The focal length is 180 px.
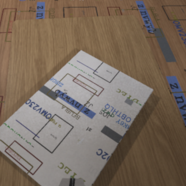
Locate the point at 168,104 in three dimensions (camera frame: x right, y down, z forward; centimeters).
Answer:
(11.7, 1.9, 29.5)

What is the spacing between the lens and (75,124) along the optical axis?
25.2 cm

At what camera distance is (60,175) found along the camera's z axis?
0.698 ft

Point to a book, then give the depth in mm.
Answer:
[72,122], 253 mm

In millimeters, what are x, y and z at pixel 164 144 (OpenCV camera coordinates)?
(99, 71, 257)

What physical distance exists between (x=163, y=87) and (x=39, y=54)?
221 mm

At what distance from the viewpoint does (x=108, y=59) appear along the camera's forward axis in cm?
34.0

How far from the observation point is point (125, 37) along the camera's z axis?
378mm

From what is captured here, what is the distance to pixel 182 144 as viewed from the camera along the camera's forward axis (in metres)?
0.259

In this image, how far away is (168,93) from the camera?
30.7 centimetres

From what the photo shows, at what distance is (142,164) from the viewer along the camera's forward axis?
0.783 feet

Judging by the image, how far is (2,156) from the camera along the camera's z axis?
0.228 meters
